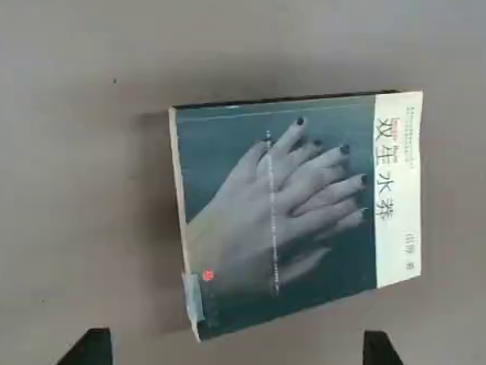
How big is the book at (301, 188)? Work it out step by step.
Actual size ≈ 16.4 cm
Edge pixels: (295, 98), (310, 307)
Size in pixels = √((310 - 295)² + (307 - 98)²) = 210 px
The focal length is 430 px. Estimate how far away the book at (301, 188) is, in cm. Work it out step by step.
Distance from the camera = focal length · actual size / size in pixels = 430 · 16.4 / 210 = 33.6 cm
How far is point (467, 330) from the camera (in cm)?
46.4
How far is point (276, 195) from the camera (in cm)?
31.6
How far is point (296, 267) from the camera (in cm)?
33.6
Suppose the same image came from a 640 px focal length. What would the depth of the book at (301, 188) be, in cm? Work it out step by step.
Distance from the camera = focal length · actual size / size in pixels = 640 · 16.4 / 210 = 50.0 cm
